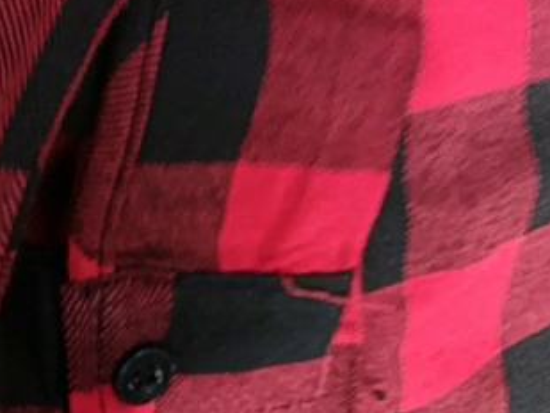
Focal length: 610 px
Which is more close to camera, the surface at (x=111, y=182) or the surface at (x=476, y=75)? -> The surface at (x=111, y=182).
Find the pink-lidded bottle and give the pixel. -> Pink-lidded bottle not found.
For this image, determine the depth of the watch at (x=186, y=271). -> Watch not visible.
At which pixel can you see a buttoned cuff, and how far away, in metres? -> (x=143, y=374), 0.107 meters
